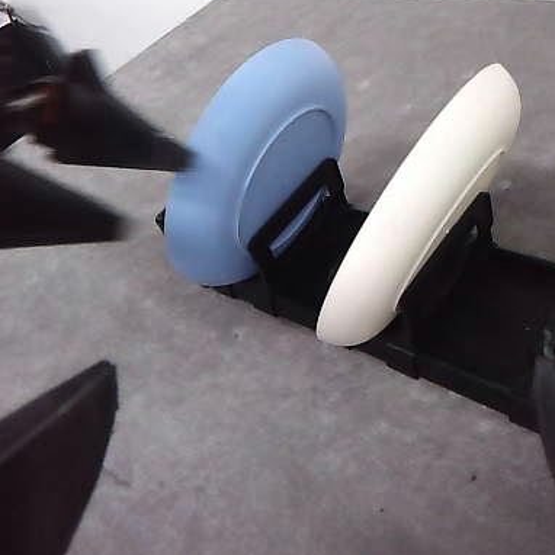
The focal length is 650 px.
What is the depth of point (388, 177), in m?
0.608
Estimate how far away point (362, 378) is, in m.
0.454
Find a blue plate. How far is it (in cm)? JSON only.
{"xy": [273, 122], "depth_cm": 43.4}
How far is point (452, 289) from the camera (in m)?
0.473
